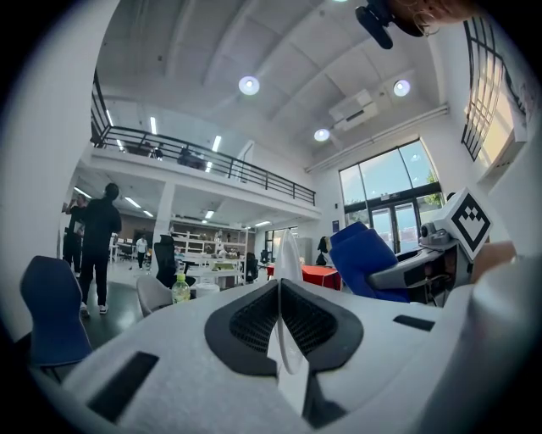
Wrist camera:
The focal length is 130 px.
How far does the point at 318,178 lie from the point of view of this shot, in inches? Roughly 242.0in from the viewpoint.
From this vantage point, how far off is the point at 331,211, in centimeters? The point at 331,211 sits about 534.0cm away.
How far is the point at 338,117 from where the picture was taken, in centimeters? Its depth is about 352.3cm.
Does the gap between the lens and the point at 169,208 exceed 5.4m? no
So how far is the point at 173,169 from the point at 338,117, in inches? About 206.9in.
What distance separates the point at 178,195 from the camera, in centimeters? Maybe 327.8cm.
